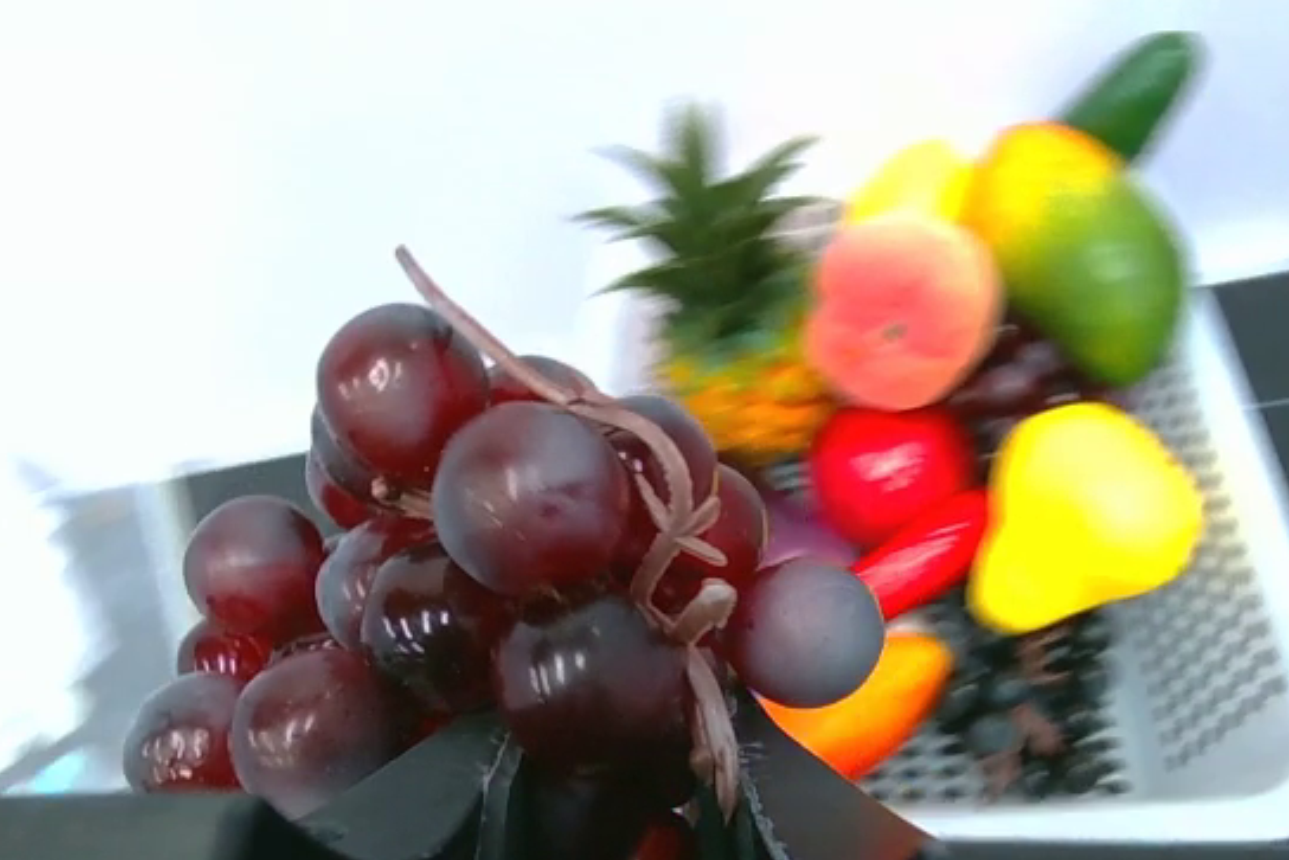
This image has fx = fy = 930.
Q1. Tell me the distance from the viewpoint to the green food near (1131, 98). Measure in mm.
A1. About 385 mm.

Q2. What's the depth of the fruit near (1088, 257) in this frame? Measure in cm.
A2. It's 35 cm away.

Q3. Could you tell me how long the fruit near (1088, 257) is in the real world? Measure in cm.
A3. It measures roughly 11 cm.

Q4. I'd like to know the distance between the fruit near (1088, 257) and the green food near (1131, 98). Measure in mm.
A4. Estimated: 92 mm.

